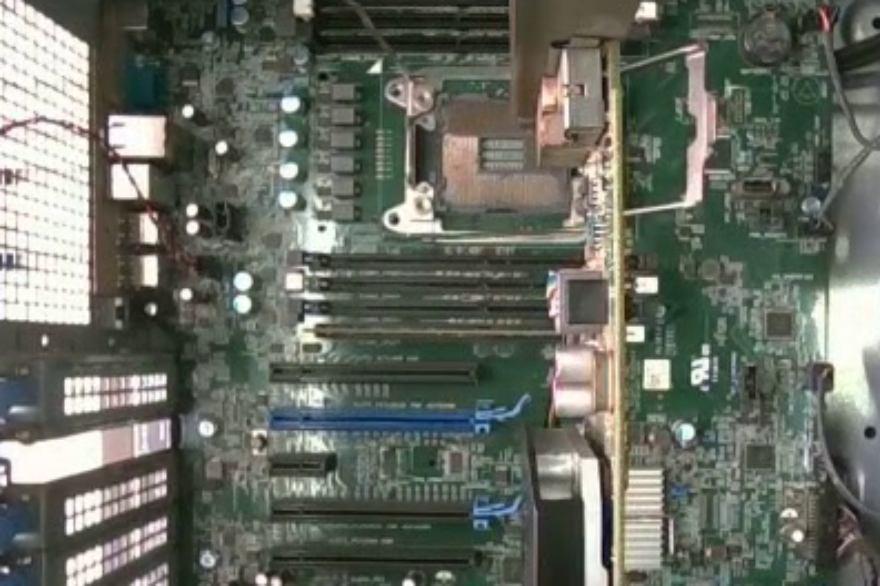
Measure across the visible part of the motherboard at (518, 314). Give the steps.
Actual size ~ 28.3 cm
Endpoints: (178, 314), (823, 314)
Apparent size = 823 - 178 = 645 px
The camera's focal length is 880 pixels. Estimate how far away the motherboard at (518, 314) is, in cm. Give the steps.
Depth = focal length * actual size / apparent size = 880 * 28.3 / 645 = 38.6 cm
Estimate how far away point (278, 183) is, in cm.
38.2
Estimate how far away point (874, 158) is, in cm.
39.0
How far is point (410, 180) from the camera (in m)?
0.38
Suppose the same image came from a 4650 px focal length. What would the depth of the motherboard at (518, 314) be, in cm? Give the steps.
Depth = focal length * actual size / apparent size = 4650 * 28.3 / 645 = 204.0 cm
